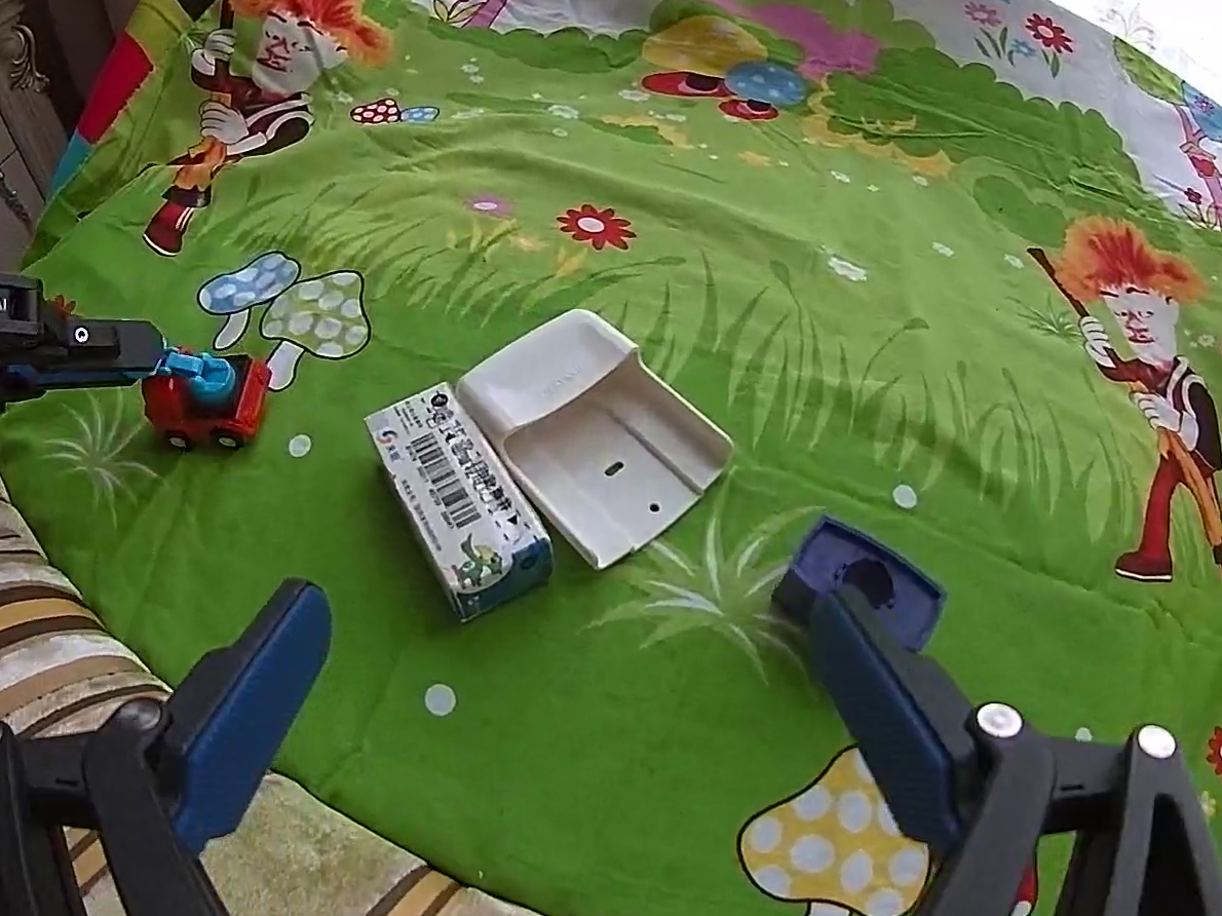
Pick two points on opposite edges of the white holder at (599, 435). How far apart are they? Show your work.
Actual span ≈ 8.5 cm
Opposite edges: (513, 341), (677, 521)
Span in the image = sqrt((677 - 513)^2 + (521 - 341)^2) = 244 px
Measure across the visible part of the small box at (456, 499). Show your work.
Actual span ≈ 3.3 cm
Opposite edges: (411, 522), (508, 473)
Span in the image = sqrt((508 - 411)^2 + (522 - 473)^2) = 109 px
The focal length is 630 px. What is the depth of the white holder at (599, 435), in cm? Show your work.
Depth = focal length * actual span / span in the image = 630 * 8.5 / 244 = 21.9 cm
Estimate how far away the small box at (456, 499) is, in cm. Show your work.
Depth = focal length * actual span / span in the image = 630 * 3.3 / 109 = 19.1 cm
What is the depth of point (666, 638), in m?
0.185
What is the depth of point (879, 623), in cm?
9.2
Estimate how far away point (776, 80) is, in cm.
38.6
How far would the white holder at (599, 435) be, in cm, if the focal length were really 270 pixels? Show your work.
Depth = focal length * actual span / span in the image = 270 * 8.5 / 244 = 9.4 cm
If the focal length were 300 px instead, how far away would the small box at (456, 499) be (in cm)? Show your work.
Depth = focal length * actual span / span in the image = 300 * 3.3 / 109 = 9.1 cm
